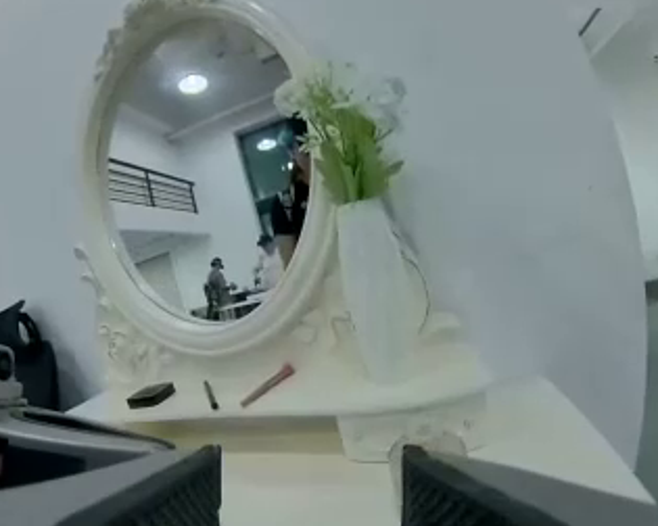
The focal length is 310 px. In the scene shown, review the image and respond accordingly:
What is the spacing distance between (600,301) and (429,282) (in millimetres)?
272

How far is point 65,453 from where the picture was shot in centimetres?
9.4

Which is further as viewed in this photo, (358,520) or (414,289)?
(414,289)

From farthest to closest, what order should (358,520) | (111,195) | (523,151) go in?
(111,195), (523,151), (358,520)

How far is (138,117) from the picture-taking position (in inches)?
21.37

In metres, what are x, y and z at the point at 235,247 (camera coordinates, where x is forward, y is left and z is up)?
(0.528, 0.161, 0.028)

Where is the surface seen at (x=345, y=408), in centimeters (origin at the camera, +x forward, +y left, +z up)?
(32.3, -2.0, -15.9)

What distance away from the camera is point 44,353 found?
631 millimetres

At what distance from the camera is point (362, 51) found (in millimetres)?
455

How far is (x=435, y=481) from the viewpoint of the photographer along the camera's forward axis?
0.065 m

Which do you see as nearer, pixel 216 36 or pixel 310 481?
pixel 310 481

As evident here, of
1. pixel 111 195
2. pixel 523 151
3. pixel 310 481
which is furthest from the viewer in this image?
pixel 111 195

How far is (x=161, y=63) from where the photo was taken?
1.707 feet

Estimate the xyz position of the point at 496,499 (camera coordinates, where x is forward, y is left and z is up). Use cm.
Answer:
(5.0, -3.5, -4.7)

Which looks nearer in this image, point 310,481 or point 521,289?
point 310,481

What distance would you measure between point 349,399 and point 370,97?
12.16 inches

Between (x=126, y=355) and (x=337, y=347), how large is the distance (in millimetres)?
426

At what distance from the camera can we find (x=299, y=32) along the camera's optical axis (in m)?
0.472

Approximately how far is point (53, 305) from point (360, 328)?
89.1 centimetres

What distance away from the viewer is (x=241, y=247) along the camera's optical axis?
1.723 feet

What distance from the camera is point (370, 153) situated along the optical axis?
0.318 m

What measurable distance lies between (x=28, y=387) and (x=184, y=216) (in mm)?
719

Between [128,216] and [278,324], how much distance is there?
400 mm
